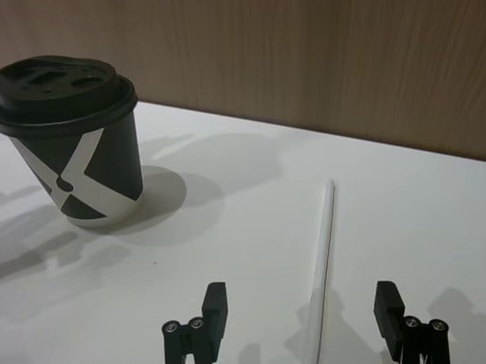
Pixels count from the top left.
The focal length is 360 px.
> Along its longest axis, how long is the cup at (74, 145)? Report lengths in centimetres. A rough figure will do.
12 centimetres.
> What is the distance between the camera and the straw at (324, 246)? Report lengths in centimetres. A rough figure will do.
28 centimetres.
